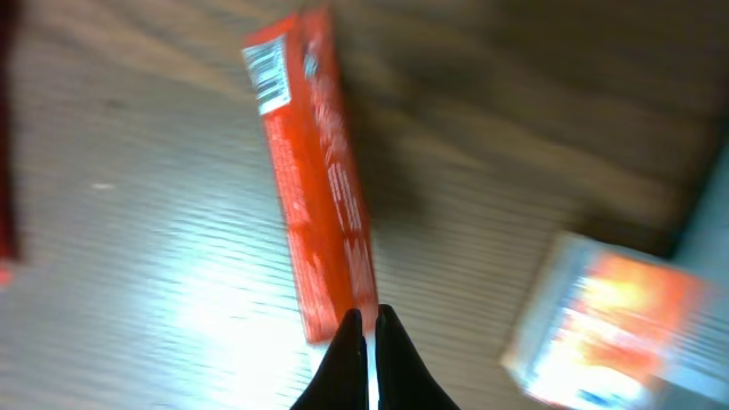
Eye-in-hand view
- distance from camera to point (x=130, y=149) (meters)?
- Maybe 0.155 meters.
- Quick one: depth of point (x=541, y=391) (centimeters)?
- 16.1 centimeters, roughly.
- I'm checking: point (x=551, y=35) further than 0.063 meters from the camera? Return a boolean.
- True
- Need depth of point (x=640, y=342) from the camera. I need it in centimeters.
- Close to 15.4 centimeters.
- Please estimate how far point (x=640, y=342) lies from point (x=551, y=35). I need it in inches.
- Roughly 5.3 inches in a straight line.
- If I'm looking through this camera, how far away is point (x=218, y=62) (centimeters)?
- Point (x=218, y=62) sits about 15.0 centimeters away.
